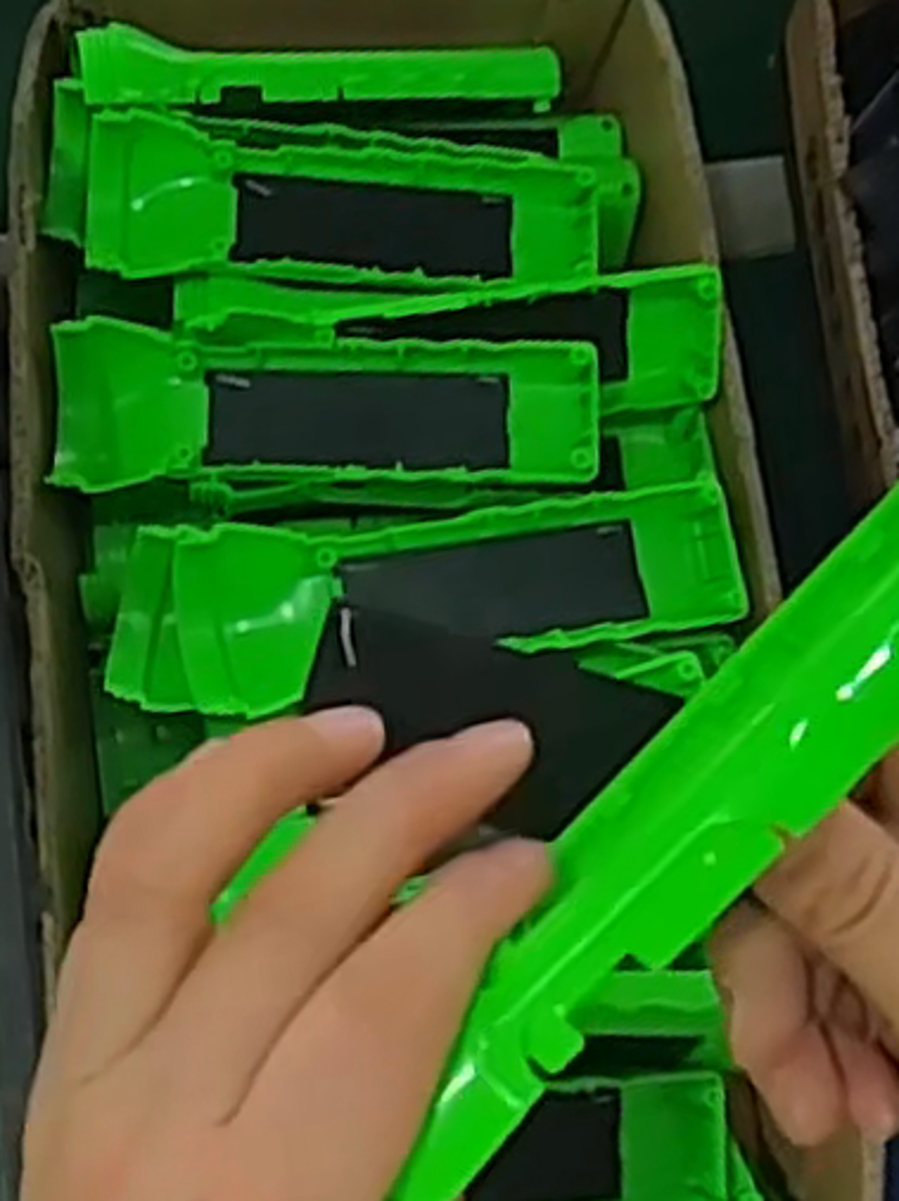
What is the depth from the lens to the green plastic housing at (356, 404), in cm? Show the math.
Edge pixels: (55, 404), (599, 404)
Physical size across the view ≈ 16.5 cm
Size in the image = 599 - 55 = 544 px
Focal length ≈ 1540 px
Depth = focal length * physical size / size in the image = 1540 * 16.5 / 544 = 46.7 cm
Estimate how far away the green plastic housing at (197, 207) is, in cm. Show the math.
Edge pixels: (86, 194), (599, 194)
Physical size across the view ≈ 16.3 cm
Size in the image = 599 - 86 = 513 px
Depth = focal length * physical size / size in the image = 1540 * 16.3 / 513 = 48.9 cm
